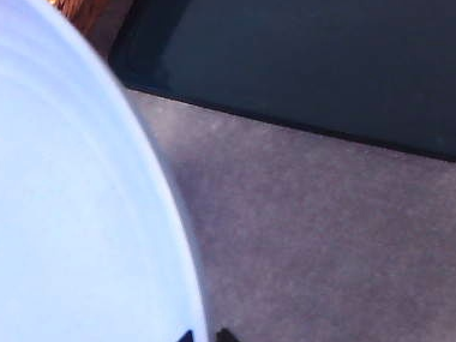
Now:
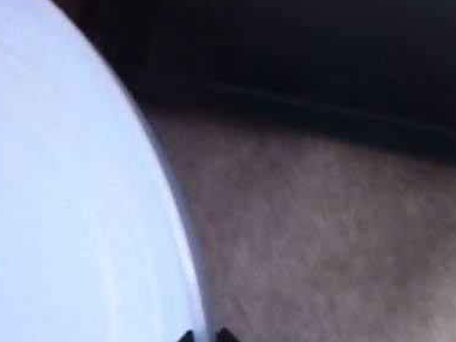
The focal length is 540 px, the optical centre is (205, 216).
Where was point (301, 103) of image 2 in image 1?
[251, 101]
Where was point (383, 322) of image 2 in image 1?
[289, 223]
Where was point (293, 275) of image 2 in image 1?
[236, 199]
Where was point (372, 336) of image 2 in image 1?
[282, 232]
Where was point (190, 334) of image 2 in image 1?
on the gripper
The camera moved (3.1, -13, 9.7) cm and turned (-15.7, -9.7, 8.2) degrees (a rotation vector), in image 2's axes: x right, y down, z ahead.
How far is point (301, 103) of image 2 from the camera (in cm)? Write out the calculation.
Same point in image 1: (251, 101)
Lens distortion: small
Without the rotation = (251, 101) rotated by (15.7, 9.7, -8.2) degrees = (325, -87)
Disparity in y = -87 − 103 = -190 px
Pixels from centre = -87 − 216 = -303 px
Depth = (focal length × move down − pixels from centre × move ahead) ÷ disparity = (540 × (-13) − (-303) × 9.7) ÷ (-190) = (-7020 − (-2939.1)) ÷ (-190) = -4080.9 ÷ (-190) = 21.5 cm
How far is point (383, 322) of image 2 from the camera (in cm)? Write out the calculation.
Same point in image 1: (289, 223)
Lens distortion: small
Without the rotation = (289, 223) rotated by (15.7, 9.7, -8.2) degrees = (381, 49)
Disparity in y = 49 − 322 = -273 px
Pixels from centre = 49 − 216 = -167 px
Depth = (focal length × move down − pixels from centre × move ahead) ÷ disparity = (540 × (-13) − (-167) × 9.7) ÷ (-273) = (-7020 − (-1619.9)) ÷ (-273) = -5400.1 ÷ (-273) = 19.8 cm
